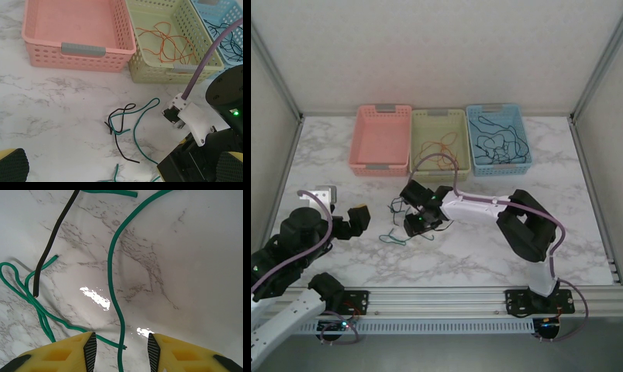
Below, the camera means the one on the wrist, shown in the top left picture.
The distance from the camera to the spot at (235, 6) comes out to 659 millimetres.
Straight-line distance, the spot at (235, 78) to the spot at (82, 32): 381 millimetres.
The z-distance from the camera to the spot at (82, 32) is 486 millimetres.
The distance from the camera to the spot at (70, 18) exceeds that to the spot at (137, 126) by 109 millimetres.
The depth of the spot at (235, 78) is 198 millimetres.
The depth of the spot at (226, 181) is 87 millimetres.
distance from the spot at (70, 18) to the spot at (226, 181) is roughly 504 millimetres
